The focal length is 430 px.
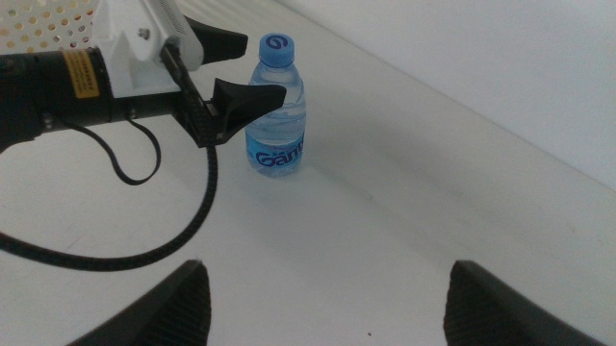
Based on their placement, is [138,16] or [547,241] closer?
[138,16]

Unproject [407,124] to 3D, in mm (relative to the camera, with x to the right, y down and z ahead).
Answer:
(132, -64, 578)

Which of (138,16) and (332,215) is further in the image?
(332,215)

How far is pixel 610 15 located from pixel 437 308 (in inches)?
13.32

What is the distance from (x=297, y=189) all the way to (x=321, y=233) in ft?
0.202

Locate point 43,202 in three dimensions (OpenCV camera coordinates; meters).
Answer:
(-0.278, 0.031, 0.460)

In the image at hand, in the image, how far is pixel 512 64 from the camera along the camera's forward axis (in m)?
0.532

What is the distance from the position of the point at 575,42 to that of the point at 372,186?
0.266 m

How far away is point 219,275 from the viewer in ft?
1.402

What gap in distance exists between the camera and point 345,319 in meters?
0.411

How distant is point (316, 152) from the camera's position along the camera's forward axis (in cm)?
53.5

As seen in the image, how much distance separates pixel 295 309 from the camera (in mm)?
413

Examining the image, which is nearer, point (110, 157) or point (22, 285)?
point (22, 285)

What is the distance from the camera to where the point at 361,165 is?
527 millimetres

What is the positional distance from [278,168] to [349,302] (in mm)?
162

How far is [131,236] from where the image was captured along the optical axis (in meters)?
0.445

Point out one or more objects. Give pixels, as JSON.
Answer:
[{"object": "bottle", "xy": [278, 113]}]

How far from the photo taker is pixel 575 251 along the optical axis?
1.563 feet
